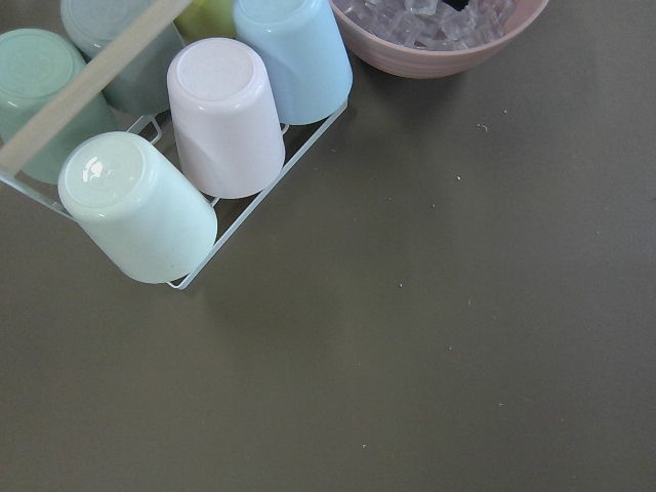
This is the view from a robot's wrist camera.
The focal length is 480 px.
- the point at x=416, y=135 camera range (m): 0.441
- the point at x=589, y=209 depth from viewpoint (m): 0.428
- farther one between the point at x=165, y=68 and the point at x=611, y=32: point at x=611, y=32
- nearest to cam (the point at x=95, y=206|the point at x=8, y=343): point at x=95, y=206
- camera range to the point at x=435, y=162 (m): 0.436
